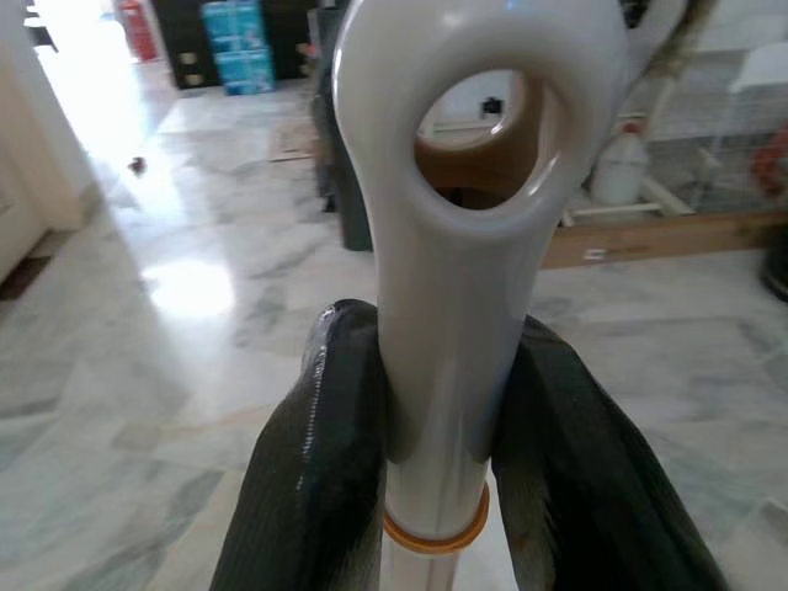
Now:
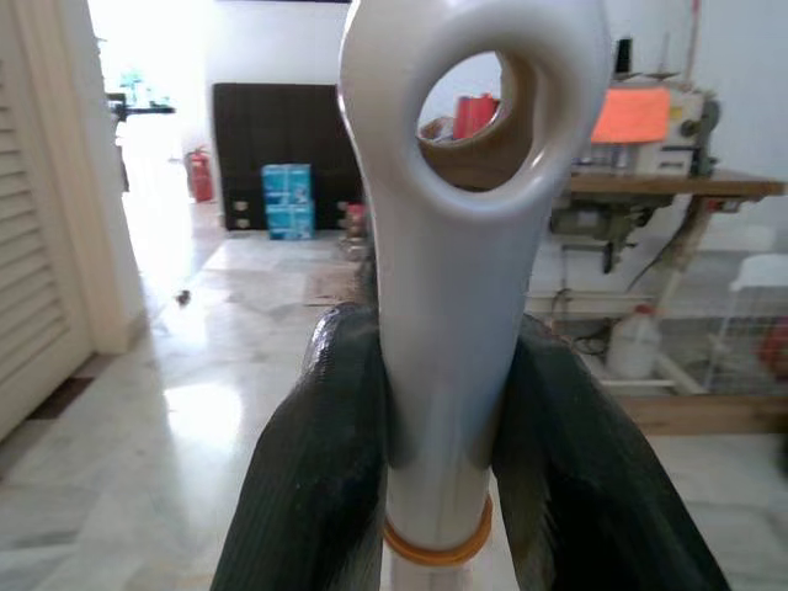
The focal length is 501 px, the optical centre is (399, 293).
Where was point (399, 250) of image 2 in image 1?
moved
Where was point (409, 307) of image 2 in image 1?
moved
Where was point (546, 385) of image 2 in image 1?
on the gripper
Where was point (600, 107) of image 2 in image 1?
moved
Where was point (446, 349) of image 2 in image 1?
moved
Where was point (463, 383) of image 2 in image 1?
moved
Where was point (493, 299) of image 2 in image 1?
moved
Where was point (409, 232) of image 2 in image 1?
moved
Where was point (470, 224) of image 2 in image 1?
moved
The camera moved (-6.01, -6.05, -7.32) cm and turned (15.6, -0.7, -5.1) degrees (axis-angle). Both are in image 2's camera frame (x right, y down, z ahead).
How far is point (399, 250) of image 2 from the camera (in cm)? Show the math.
Same point in image 1: it moved, so can't triangulate
Estimated depth ~ 6.3 cm
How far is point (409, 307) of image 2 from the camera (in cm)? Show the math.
Same point in image 1: it moved, so can't triangulate
Estimated depth ~ 6.6 cm
